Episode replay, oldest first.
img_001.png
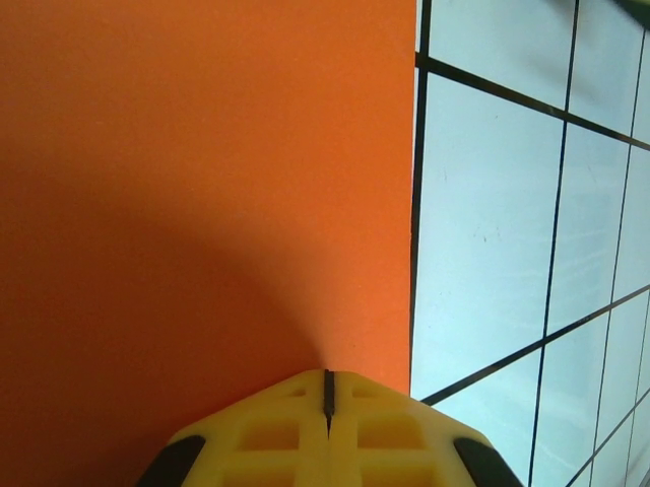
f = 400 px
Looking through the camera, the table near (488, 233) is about 5.5 inches away.
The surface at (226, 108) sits 2.9 inches from the camera.
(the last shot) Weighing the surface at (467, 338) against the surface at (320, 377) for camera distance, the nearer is the surface at (320, 377).
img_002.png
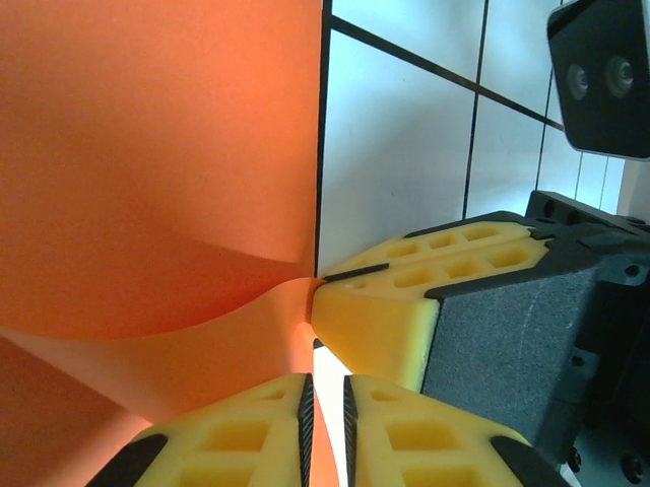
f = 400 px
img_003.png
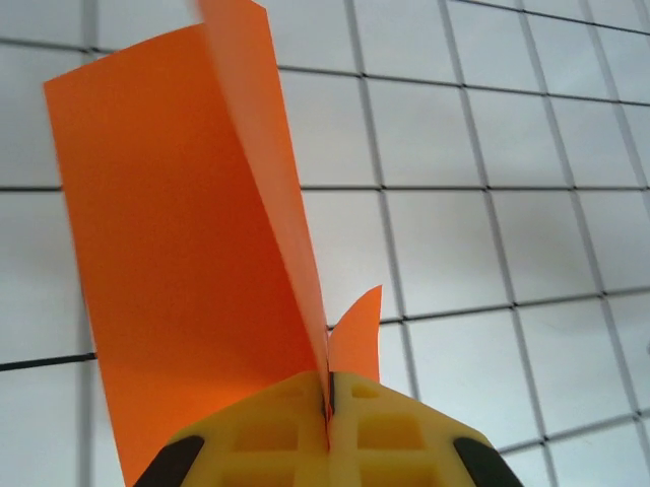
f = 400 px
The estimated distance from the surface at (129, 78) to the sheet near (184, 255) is 2.5 inches.
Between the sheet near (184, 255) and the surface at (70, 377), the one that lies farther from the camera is the surface at (70, 377).
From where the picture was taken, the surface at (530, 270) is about 13.1 inches away.
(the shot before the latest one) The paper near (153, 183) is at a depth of 3.5 inches.
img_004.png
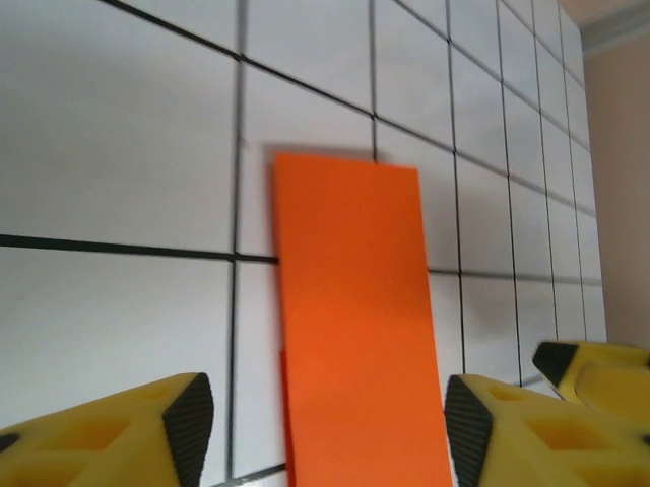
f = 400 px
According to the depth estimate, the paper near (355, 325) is 9.0 inches from the camera.
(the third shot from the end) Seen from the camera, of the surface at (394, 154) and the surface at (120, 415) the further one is the surface at (394, 154).
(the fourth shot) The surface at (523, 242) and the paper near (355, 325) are 10.2 inches apart.
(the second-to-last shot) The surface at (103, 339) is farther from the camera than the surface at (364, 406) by 2.6 inches.
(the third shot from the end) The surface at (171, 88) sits 3.5 inches from the camera.
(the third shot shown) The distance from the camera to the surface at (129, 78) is 5.4 inches.
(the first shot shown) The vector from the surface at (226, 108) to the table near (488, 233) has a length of 4.0 inches.
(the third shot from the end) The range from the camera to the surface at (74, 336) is 3.2 inches.
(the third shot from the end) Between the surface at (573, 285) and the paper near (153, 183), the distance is 3.8 inches.
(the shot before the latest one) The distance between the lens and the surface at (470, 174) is 13.4 inches.
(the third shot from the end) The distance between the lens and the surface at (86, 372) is 3.3 inches.
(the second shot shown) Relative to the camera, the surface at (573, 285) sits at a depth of 3.5 inches.
